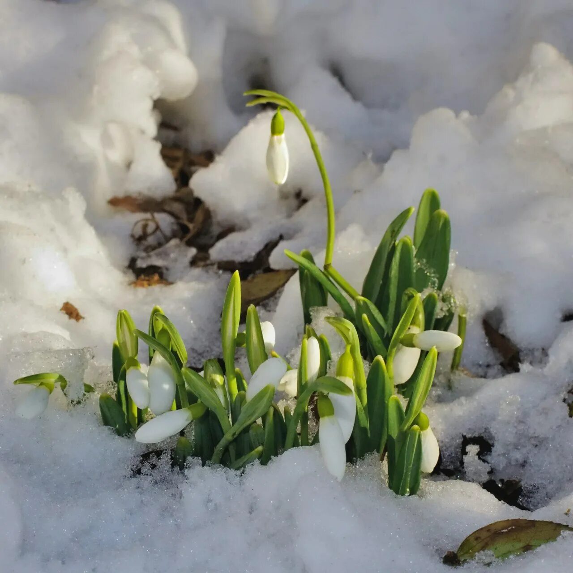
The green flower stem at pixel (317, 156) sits 32.6 cm from the camera.
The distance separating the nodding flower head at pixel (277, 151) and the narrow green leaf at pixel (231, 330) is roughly 6.6 cm.
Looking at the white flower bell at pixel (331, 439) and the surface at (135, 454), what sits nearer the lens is the white flower bell at pixel (331, 439).
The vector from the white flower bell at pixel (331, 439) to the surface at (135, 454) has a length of 7.2 cm.
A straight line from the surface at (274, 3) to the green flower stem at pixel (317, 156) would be 16.3 cm long.
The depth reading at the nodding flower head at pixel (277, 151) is 31.9 cm.
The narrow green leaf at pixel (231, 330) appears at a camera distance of 28.6 cm.
